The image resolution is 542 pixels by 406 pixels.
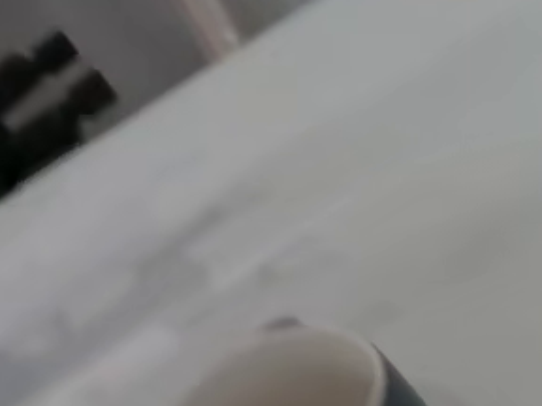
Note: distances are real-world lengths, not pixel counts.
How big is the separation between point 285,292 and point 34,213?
0.283 meters

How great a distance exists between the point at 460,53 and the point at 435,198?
136mm

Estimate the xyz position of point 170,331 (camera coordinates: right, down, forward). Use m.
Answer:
(-0.052, 0.066, 0.588)

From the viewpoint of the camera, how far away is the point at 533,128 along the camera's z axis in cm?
57.5

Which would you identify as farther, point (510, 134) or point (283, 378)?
point (510, 134)

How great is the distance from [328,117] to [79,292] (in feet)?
0.593

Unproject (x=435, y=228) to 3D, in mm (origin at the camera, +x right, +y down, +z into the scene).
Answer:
(78, 12, 548)

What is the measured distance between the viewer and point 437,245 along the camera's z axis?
53.7 cm

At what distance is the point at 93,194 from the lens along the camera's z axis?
2.521ft

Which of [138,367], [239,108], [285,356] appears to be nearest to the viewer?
[285,356]

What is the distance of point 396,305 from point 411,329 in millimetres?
20

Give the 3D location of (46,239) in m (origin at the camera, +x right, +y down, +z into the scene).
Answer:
(-0.148, 0.024, 0.747)

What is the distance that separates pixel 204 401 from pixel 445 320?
14.0 cm

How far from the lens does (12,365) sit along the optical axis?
2.097 feet

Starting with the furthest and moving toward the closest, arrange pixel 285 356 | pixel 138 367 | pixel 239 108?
pixel 239 108 → pixel 138 367 → pixel 285 356

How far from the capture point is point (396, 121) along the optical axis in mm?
646

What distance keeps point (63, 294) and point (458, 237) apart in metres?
0.256

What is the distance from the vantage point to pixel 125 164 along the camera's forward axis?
0.781 meters

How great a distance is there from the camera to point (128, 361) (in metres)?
0.586

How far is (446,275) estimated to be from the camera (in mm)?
518

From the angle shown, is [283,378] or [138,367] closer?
[283,378]

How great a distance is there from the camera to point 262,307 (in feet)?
1.857

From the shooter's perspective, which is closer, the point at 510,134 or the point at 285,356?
the point at 285,356
